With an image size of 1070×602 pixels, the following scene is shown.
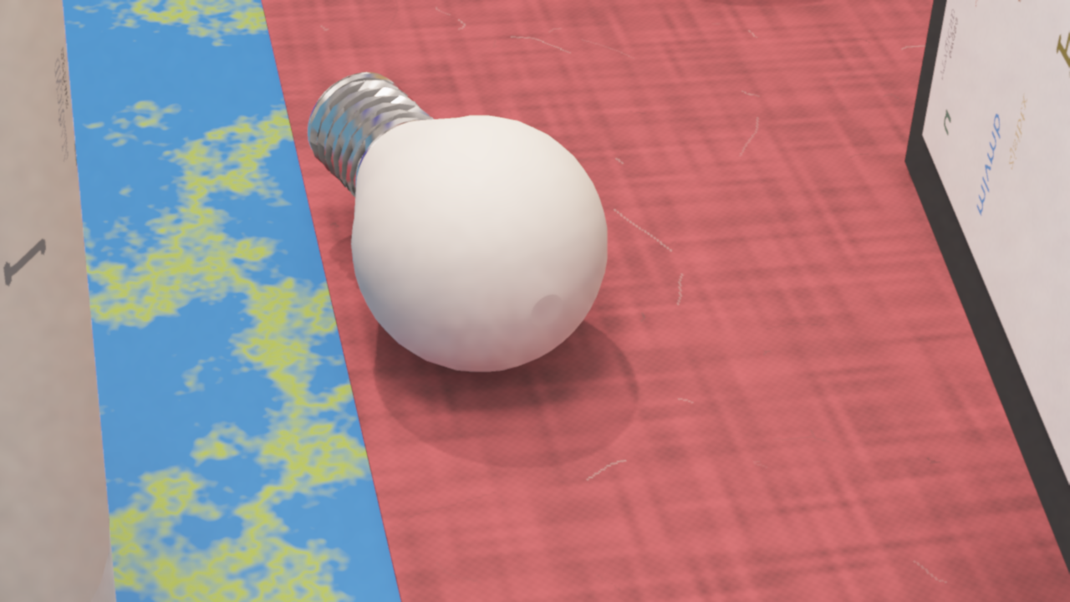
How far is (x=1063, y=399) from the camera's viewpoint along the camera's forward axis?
0.291 m

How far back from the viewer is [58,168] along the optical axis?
0.999ft

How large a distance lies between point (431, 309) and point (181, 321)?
0.072 m

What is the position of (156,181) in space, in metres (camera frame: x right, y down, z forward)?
(-0.094, -0.029, 0.525)

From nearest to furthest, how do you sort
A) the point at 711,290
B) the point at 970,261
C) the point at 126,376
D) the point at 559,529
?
the point at 970,261 → the point at 559,529 → the point at 126,376 → the point at 711,290

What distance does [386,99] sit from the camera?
48.3 centimetres

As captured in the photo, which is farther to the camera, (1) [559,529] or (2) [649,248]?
(2) [649,248]

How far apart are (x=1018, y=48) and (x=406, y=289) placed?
0.539 ft

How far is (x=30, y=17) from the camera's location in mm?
286

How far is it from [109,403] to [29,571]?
0.130 metres

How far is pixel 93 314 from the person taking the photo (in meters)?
0.480

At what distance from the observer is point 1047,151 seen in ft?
0.976

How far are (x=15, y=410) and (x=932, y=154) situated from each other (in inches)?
6.10

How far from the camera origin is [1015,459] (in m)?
0.452

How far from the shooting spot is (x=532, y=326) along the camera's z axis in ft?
1.447

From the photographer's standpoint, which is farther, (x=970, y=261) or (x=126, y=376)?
(x=126, y=376)

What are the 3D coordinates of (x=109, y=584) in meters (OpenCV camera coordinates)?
(-0.073, 0.048, 0.362)
